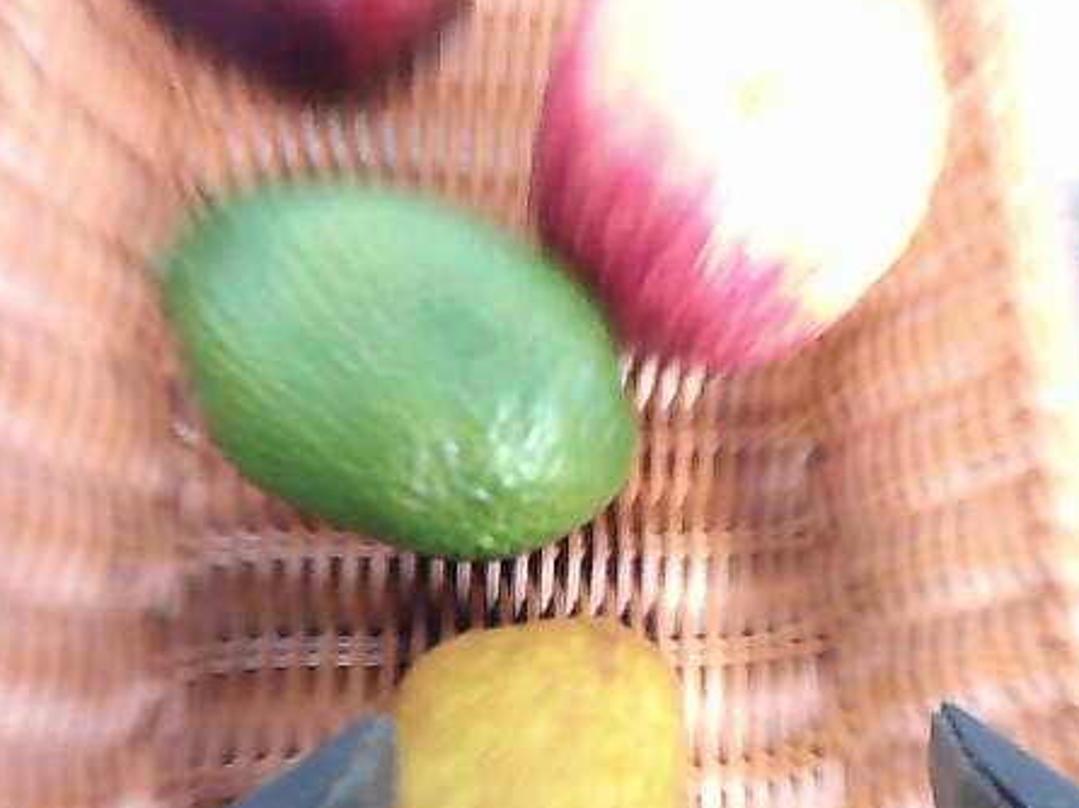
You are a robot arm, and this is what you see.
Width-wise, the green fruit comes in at 5.8 cm.
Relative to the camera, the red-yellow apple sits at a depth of 17.8 cm.
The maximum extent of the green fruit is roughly 8.5 cm.
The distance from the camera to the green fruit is 17.6 cm.
